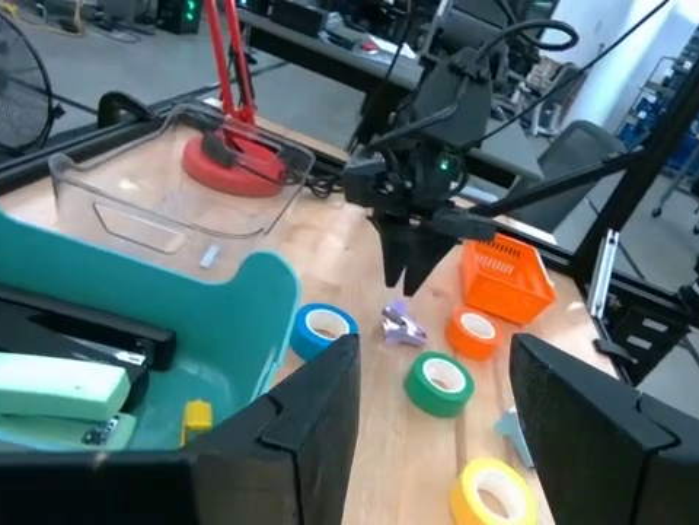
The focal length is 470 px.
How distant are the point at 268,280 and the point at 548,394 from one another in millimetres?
271

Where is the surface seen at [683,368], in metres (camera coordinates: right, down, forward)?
(1.882, 0.595, 2.477)

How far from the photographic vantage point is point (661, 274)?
332.1 centimetres

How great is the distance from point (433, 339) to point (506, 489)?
0.193 metres

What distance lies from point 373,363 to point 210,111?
1.525 feet

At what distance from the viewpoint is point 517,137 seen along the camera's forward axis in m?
1.288

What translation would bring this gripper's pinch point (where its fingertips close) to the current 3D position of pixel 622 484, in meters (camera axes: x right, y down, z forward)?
(0.018, 0.010, -0.047)

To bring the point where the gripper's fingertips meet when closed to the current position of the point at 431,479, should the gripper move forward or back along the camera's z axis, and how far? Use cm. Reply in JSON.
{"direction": "forward", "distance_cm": 25.6}

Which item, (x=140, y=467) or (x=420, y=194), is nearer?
(x=140, y=467)

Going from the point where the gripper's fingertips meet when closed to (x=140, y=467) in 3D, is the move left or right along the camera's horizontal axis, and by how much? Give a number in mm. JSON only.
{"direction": "left", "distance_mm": 35}

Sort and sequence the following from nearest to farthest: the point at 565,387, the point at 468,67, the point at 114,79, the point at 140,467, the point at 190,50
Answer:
the point at 140,467
the point at 565,387
the point at 468,67
the point at 114,79
the point at 190,50

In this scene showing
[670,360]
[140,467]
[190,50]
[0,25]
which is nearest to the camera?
[140,467]

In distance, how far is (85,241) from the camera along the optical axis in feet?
1.176

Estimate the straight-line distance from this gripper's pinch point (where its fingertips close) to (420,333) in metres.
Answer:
0.401

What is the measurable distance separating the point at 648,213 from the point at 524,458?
17.350 feet

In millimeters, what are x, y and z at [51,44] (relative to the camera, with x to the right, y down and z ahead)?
(-2026, -1489, 3393)

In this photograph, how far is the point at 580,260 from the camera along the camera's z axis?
0.783m

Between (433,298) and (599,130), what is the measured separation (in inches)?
49.03

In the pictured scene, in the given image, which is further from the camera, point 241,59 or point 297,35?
point 297,35

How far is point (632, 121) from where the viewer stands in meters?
4.619

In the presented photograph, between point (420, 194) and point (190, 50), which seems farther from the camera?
point (190, 50)

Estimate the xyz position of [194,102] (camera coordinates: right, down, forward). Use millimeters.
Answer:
(-250, -260, 791)

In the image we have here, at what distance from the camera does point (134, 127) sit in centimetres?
67.4

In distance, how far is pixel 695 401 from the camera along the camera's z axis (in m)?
2.226

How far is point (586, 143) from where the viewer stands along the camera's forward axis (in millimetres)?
1525

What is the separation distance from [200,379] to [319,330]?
0.113 metres

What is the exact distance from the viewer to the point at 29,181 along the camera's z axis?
520 millimetres
